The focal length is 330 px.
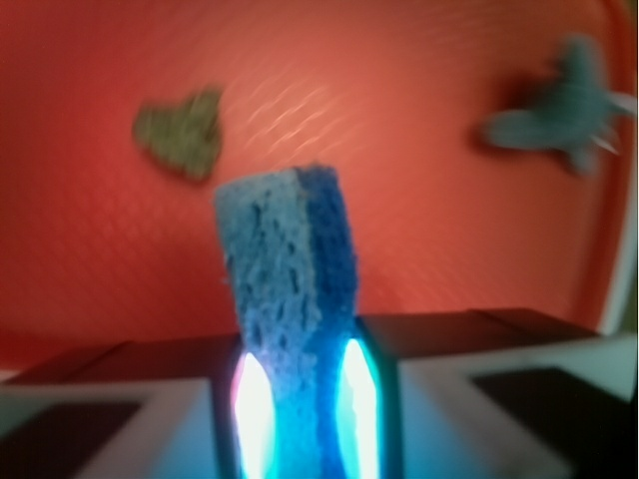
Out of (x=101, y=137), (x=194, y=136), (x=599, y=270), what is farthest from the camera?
(x=599, y=270)

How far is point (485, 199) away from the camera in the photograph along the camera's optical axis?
17.5 centimetres

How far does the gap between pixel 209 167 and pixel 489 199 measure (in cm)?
14.6

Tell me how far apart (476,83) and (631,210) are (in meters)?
0.12

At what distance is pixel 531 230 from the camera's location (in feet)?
0.60

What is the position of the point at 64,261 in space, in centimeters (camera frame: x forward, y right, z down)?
(14.9, -11.3, 0.8)

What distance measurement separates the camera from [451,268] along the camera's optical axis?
18.1 cm

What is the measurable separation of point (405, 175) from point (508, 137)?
5.0 centimetres

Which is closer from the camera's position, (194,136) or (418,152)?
(194,136)

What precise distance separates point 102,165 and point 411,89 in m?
0.15

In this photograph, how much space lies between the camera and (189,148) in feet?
0.40

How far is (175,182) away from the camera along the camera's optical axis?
0.15 meters

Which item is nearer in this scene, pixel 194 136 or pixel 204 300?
pixel 194 136

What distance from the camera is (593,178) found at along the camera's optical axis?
0.18 meters

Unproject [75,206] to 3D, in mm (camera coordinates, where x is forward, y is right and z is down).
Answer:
(145, -104, -17)

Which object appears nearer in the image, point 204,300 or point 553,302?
point 204,300

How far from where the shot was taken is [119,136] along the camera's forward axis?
14.2cm

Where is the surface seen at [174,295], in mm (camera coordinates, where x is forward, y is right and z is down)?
(161, -64, 25)

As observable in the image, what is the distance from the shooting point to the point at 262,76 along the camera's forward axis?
0.15 m

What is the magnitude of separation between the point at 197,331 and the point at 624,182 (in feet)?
0.85

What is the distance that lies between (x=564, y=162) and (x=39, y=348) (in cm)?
30.0

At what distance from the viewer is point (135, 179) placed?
0.482ft

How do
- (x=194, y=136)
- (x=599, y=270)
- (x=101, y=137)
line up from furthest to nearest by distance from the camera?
(x=599, y=270) → (x=101, y=137) → (x=194, y=136)
